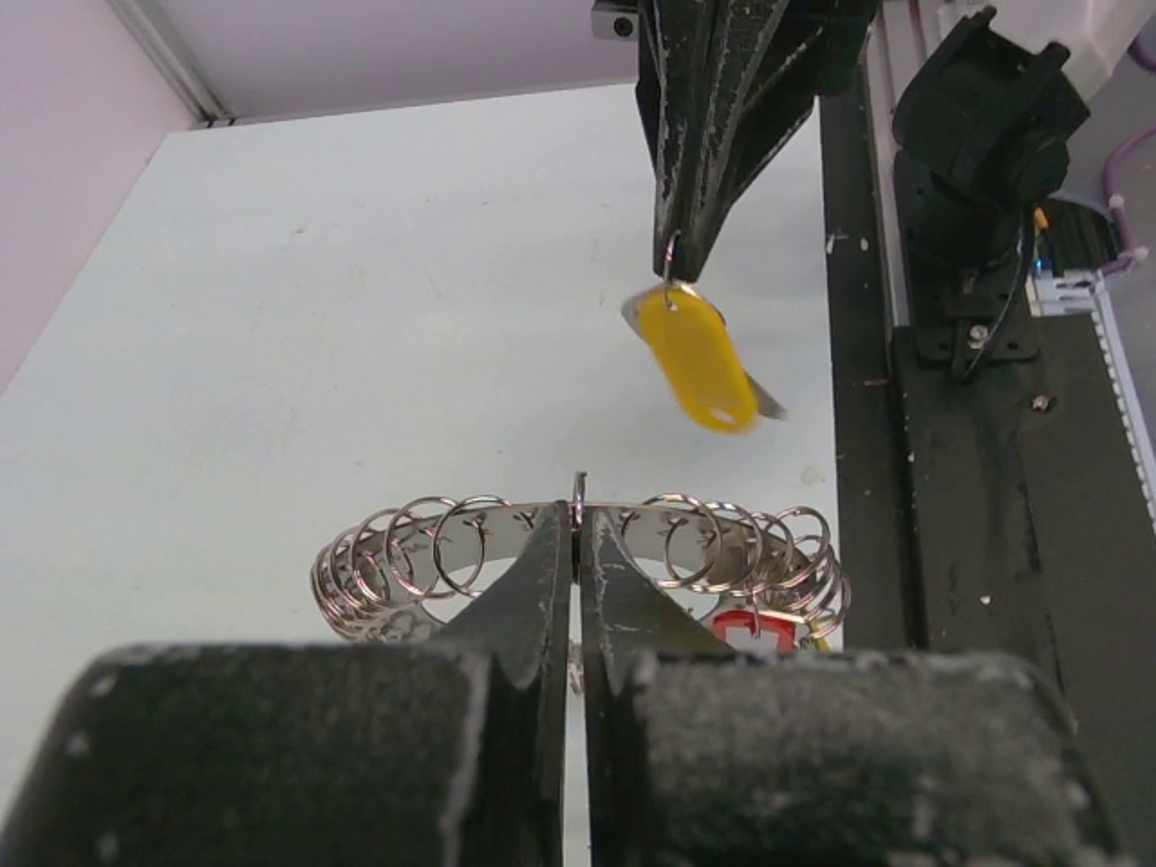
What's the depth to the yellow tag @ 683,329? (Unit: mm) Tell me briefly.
Along the camera's viewing axis, the yellow tag @ 683,329 is 165 mm out.
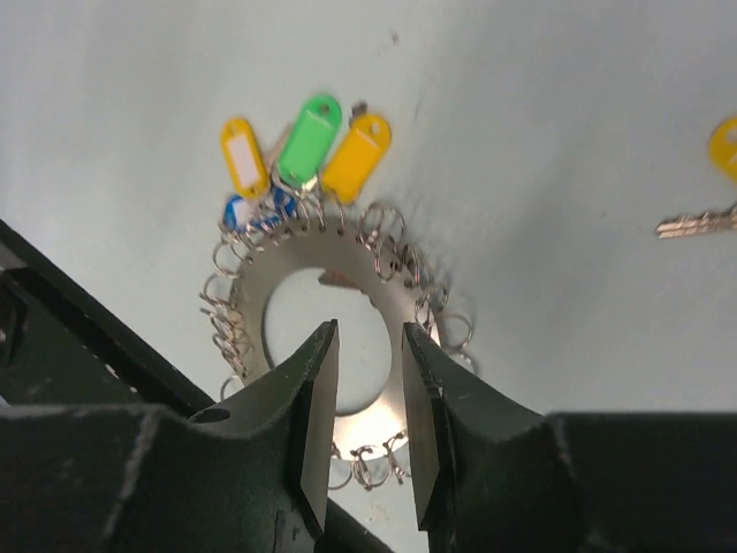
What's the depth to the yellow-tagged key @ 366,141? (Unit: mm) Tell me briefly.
Along the camera's viewing axis, the yellow-tagged key @ 366,141 is 224 mm out.
